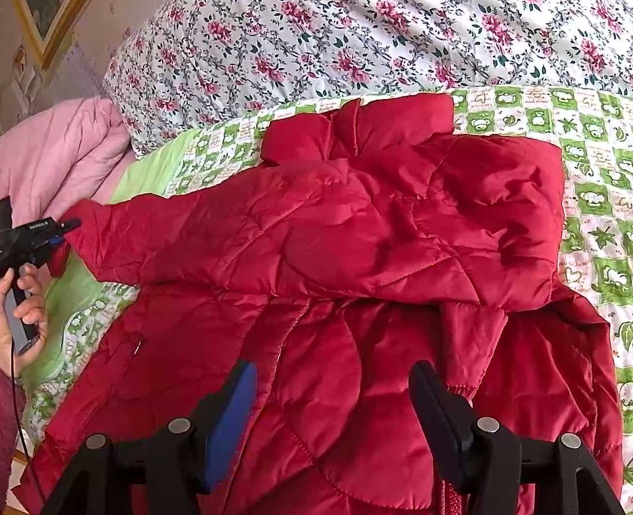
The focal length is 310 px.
What is the Euclidean distance between pixel (x=540, y=398) and the large red quilted jacket at pixel (x=349, y=261) in inches? Digits only.
Answer:
5.8
I'm wondering how far pixel (x=394, y=155) is from pixel (x=369, y=372). Report lengths in inches. Digits only.
Answer:
7.6
how about pixel (x=436, y=34), is it farther than 30 in from the camera
(Y/N)
Answer:
N
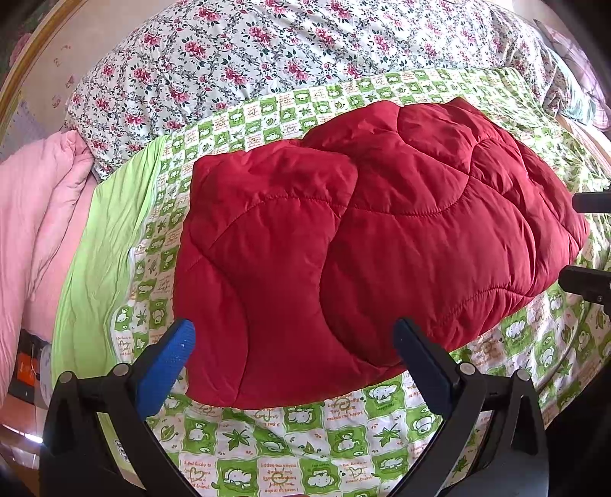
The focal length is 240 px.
What is the Euclidean distance between the green-and-white patterned sheet at pixel (x=290, y=450) and the floral duvet at pixel (x=237, y=64) in inches? Digits only.
Answer:
26.3
I'm wondering how far the plain lime-green cloth at pixel (x=102, y=244) is from the red quilted coat at pixel (x=366, y=244). Report lengths in inches. Digits only.
Answer:
23.4
how about the plain lime-green cloth at pixel (x=102, y=244), is it farther than 10 in from the camera
(Y/N)
Answer:
Y
